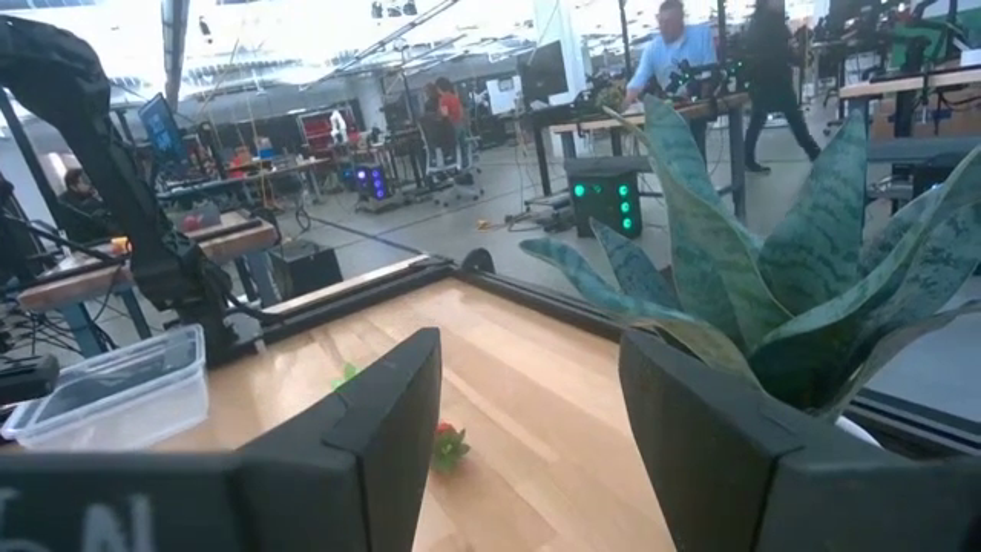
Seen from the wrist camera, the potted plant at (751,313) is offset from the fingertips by 0.094 meters right.
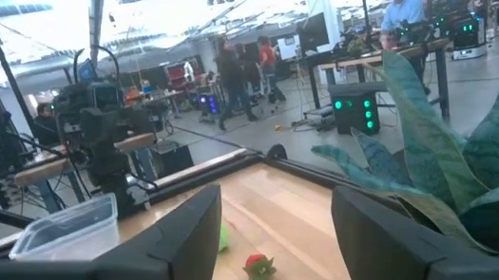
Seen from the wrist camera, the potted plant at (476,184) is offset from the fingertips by 0.118 meters right.
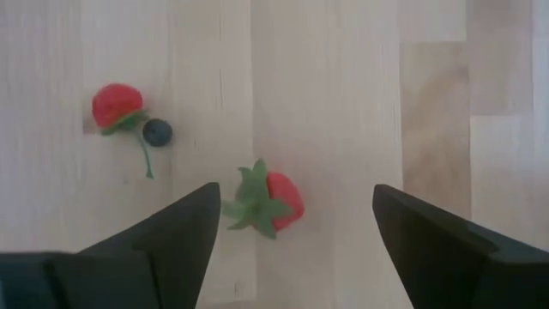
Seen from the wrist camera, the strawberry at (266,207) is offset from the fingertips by 0.015 meters left.
